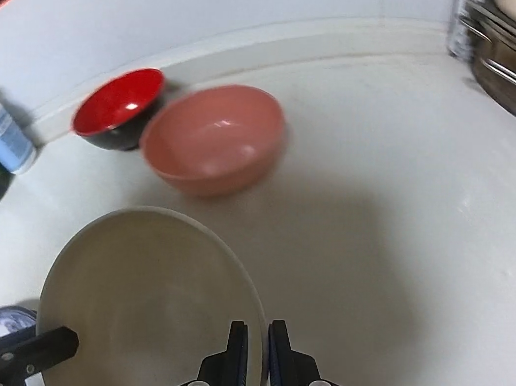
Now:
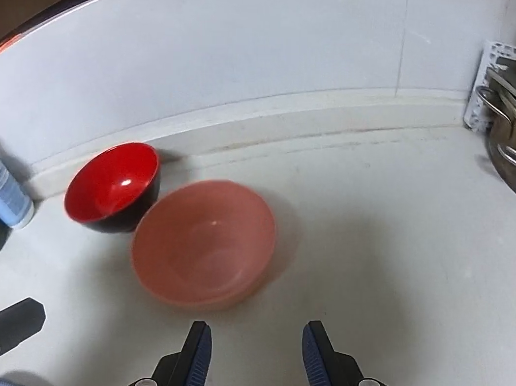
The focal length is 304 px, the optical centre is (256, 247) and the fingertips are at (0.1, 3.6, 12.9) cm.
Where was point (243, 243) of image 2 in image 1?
[252, 134]
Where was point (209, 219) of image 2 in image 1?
[217, 118]
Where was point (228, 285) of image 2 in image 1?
[239, 166]
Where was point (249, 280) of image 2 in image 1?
[259, 161]
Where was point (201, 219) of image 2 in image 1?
[209, 119]
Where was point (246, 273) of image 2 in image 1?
[256, 156]
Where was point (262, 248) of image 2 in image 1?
[270, 136]
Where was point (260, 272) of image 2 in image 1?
[269, 154]
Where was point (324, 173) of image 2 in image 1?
[322, 88]
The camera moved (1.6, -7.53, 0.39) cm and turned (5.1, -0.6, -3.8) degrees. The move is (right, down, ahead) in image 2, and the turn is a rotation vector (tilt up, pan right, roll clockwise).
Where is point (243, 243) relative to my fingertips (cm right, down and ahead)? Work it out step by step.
Same point in image 1: (252, 134)
Lens distortion: small
Corrected for the turn = (252, 134) rotated by (-5.1, 0.6, 3.8) degrees = (262, 164)
Parallax in y = 164 - 243 = -79 px
Pixels from centre = 164 - 247 = -83 px
Depth = (focal length · move down - pixels from centre · move ahead) / parallax = (304 · (-7.53) - (-83) · 0.39) / (-79) = (-2289.12 - (-32.37)) / (-79) = -2256.75 / (-79) = 28.6 cm
Right of the camera = (x - centre x) · depth / focal length = (243 - 256) · 28.6 / 304 = -1.2 cm
Down from the camera = (y - centre y) · depth / focal length = (243 - 247) · 28.6 / 304 = -0.4 cm
Offset = (right, down, depth) - fingertips = (-1.2, -0.4, 28.6) - (0.1, 3.6, 12.9) = (-1.3, -4.0, 15.7) cm
Between the fingers? no
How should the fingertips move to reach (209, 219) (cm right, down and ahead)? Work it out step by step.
Same point in image 1: (217, 118)
Lens distortion: too large to triangulate
Depth ≈ 29.2 cm
Right of the camera = (x - centre x) · depth / focal length = (209 - 256) · 29.2 / 304 = -4.5 cm
Down from the camera = (y - centre y) · depth / focal length = (219 - 247) · 29.2 / 304 = -2.7 cm
Offset = (right, down, depth) - fingertips = (-4.5, -2.7, 29.2) - (0.1, 3.6, 12.9) = (-4.6, -6.3, 16.3) cm
Between the fingers? no
